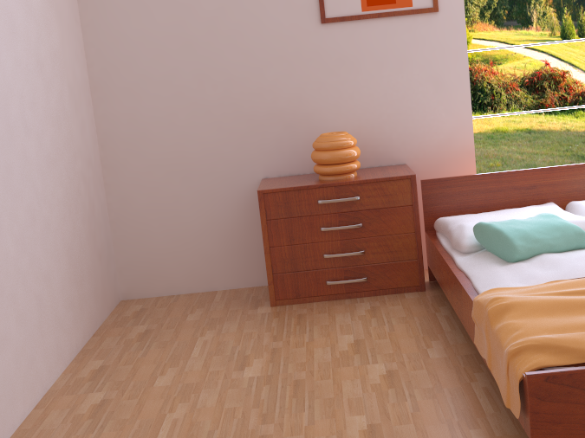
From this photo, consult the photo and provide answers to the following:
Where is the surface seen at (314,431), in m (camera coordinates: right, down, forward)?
(0.07, 0.72, 2.64)

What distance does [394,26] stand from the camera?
13.6 ft

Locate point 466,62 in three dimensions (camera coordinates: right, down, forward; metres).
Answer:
(0.96, -0.86, 4.17)

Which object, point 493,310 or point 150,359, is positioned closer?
point 493,310

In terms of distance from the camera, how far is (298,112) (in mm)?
4248

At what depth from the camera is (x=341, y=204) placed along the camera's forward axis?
155 inches

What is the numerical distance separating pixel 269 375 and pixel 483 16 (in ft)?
13.4

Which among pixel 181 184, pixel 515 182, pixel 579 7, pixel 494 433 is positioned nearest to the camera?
pixel 494 433

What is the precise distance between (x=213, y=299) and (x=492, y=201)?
5.29 feet

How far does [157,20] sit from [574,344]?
286 cm

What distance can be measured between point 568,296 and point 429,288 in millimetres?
1398

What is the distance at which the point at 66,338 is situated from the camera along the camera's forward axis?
11.6 feet

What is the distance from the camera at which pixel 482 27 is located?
6.15 m

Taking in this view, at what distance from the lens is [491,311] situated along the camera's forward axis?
264 centimetres

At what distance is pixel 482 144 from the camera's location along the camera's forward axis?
6334 millimetres

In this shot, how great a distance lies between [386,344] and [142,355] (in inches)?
43.6

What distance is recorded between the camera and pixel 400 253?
3.98 metres

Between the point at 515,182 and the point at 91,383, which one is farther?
the point at 515,182

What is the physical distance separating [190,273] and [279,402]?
5.50 ft

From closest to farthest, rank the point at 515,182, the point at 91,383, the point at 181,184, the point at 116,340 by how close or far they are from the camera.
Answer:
the point at 91,383 → the point at 116,340 → the point at 515,182 → the point at 181,184

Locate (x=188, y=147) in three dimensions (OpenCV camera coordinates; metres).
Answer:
(-0.58, -0.40, 4.30)

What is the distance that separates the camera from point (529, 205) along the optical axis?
13.3 feet

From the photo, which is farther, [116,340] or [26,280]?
[116,340]
